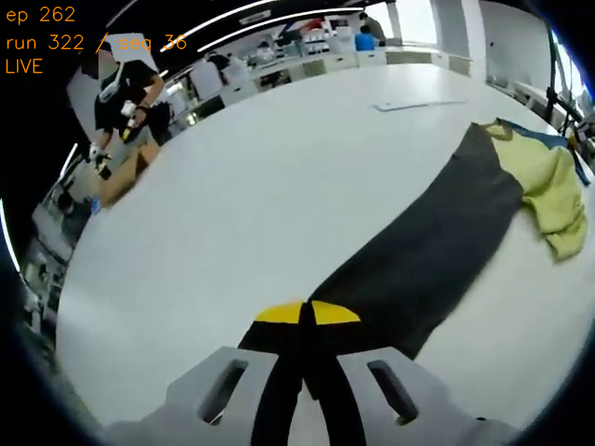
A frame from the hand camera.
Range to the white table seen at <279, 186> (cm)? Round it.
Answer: roughly 26cm
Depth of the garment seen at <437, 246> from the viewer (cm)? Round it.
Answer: roughly 14cm
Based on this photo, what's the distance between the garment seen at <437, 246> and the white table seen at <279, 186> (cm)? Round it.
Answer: roughly 20cm
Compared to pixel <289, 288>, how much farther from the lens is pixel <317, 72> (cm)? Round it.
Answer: roughly 186cm
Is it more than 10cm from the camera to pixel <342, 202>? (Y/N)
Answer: Y
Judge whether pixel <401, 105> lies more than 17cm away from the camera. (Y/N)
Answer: Y
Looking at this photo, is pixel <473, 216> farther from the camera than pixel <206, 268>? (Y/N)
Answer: N
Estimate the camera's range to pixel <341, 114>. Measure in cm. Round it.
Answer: roughly 37cm
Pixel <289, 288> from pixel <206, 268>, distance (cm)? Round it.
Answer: roughly 11cm
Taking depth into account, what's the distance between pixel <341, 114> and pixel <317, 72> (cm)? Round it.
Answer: roughly 234cm
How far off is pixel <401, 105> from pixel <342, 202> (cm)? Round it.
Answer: roughly 32cm
